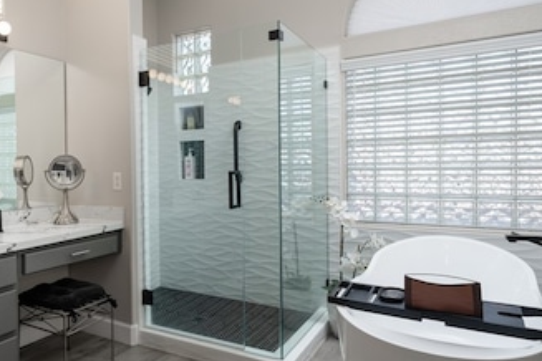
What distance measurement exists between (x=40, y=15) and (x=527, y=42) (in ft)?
10.6

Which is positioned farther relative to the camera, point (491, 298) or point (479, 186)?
point (479, 186)

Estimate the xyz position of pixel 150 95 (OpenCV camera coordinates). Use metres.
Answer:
(-0.87, -0.60, 2.93)

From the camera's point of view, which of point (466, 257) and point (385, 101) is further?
point (385, 101)

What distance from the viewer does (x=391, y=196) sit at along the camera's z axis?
136 inches

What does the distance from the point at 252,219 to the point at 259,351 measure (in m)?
0.81

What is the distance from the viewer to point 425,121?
3.35 m

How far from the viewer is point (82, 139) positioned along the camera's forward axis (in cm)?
303

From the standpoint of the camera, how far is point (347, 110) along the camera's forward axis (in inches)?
139

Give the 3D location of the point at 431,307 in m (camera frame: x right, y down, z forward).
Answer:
(0.63, 0.52, 2.00)

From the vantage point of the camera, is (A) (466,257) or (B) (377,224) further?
(B) (377,224)

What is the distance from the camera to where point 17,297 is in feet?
7.02

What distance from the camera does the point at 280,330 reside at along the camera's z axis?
9.07 feet

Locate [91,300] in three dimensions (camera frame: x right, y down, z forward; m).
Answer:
(-1.08, 0.72, 2.44)

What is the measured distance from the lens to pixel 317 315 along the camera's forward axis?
3408 millimetres

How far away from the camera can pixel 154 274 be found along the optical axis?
3.06 meters

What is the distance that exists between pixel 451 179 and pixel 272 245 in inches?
53.8

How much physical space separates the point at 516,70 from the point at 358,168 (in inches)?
44.4

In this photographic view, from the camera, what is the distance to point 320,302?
354cm

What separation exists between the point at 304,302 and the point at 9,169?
2232 millimetres

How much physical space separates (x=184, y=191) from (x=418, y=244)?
1466 millimetres
